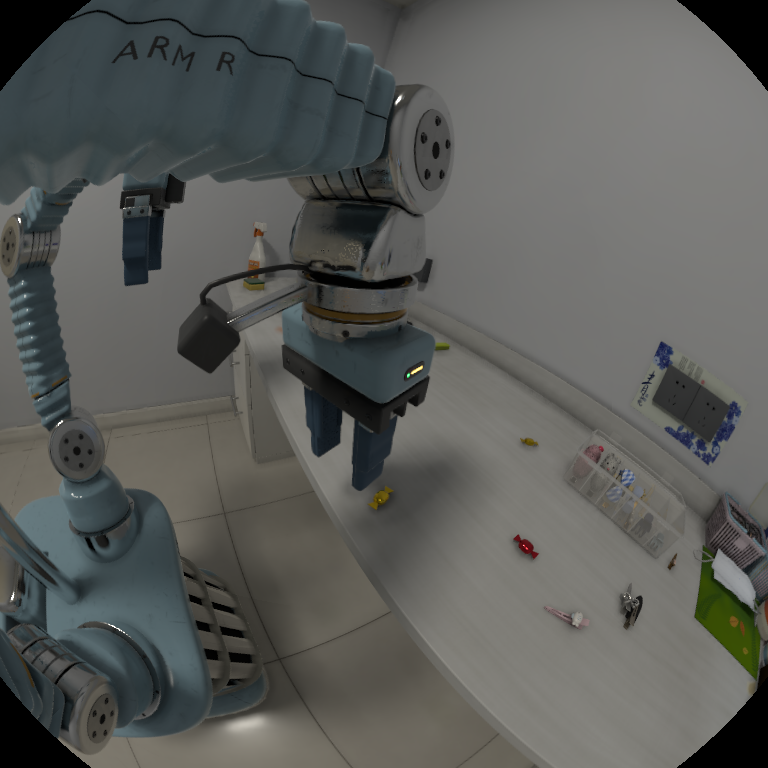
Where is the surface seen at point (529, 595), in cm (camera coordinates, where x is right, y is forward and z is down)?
(14.8, 21.6, 21.6)

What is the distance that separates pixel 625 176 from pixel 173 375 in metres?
1.88

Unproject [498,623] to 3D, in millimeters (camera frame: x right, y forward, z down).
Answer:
(105, 189, 221)

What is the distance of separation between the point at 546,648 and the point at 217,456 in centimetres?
140.4

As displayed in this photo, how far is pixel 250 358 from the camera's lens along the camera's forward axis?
97.5 centimetres

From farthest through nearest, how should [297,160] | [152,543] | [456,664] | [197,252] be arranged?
[197,252] → [152,543] → [456,664] → [297,160]

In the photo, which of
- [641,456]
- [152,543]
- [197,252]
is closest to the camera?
[152,543]

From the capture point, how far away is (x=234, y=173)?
74 mm

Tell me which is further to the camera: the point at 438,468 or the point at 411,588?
the point at 438,468

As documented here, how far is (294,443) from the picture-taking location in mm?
371

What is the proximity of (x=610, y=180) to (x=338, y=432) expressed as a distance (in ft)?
2.50

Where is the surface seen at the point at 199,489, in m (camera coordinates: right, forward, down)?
(-0.784, 1.008, 0.448)

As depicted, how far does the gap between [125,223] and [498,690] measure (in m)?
0.54

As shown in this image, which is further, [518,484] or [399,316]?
[518,484]

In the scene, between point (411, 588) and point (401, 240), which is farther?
point (411, 588)

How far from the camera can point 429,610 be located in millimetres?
201

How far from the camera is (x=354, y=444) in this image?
0.658ft

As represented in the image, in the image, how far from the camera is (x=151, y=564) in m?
0.32

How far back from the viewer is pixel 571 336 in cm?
58.0

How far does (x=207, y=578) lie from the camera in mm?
520

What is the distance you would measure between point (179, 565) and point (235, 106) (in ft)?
2.00

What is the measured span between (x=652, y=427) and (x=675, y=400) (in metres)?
0.08

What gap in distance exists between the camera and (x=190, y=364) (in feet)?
4.12
